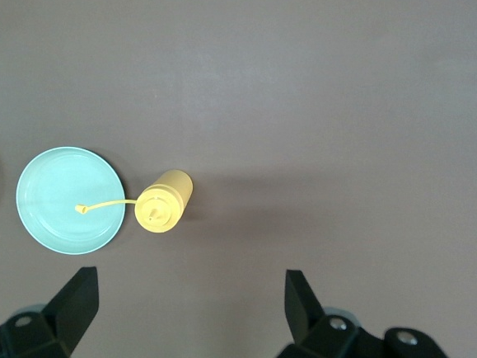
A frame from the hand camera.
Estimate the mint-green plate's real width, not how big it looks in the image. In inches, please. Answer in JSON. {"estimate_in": 6.2}
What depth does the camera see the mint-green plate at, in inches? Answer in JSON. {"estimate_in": 22.8}
